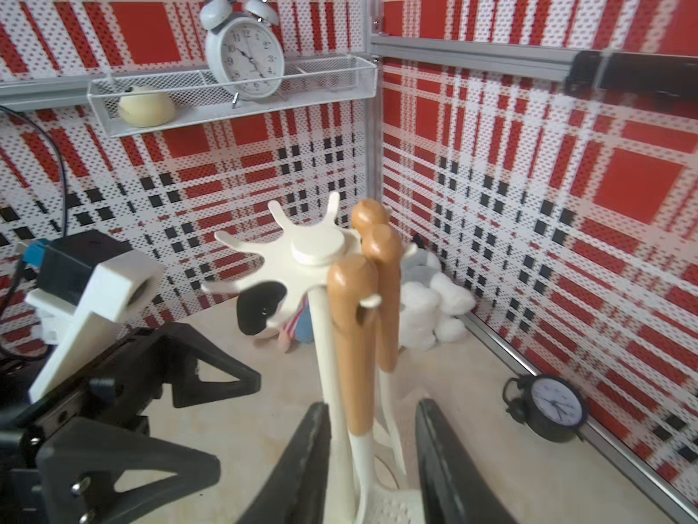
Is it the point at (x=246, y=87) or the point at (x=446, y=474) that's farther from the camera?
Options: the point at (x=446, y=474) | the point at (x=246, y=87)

the point at (x=246, y=87)

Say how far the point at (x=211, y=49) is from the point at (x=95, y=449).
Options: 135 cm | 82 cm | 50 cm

50 cm

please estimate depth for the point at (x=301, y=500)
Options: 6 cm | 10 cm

6 cm

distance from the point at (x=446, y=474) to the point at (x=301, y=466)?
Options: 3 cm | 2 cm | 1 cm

3 cm

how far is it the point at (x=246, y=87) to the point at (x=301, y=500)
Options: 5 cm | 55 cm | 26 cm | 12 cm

55 cm

